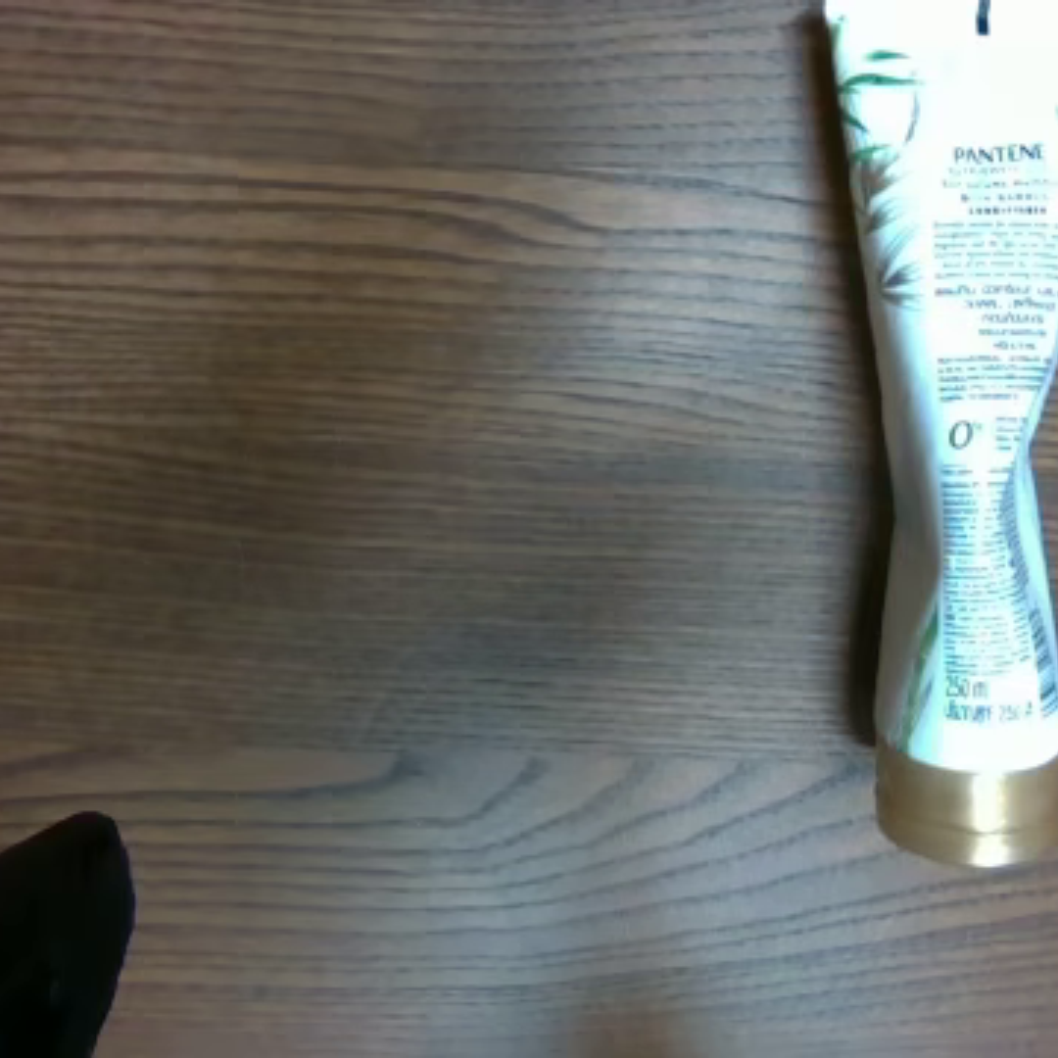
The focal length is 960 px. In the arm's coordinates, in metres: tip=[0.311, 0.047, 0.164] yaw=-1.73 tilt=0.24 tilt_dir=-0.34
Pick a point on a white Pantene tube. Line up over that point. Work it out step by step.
White Pantene tube: at (977, 83)
Spot straight below the gripper: (588, 518)
Gap right in the picture ≈ 0.090 m
Gap up in the picture ≈ 0.109 m
Picture right, in the arm's axes = (cos(yaw), sin(yaw)) = (cos(-1.73), sin(-1.73)) = (-0.159, -0.987)
Picture up, in the arm's axes = (-sin(yaw), cos(yaw)) = (0.987, -0.159)
Move = gap right · picture right + gap up · picture up = 0.090 · (-0.159, -0.987) + 0.109 · (0.987, -0.159) = (0.093, -0.106) m
Goal = tip + move = (0.311, 0.047) + (0.093, -0.106) = (0.404, -0.059) m
Length of the move = √(0.093² + (-0.106)²) = 0.141 m
Lined up already (within 0.02 m)? 0.141 ≥ 0.02, so no
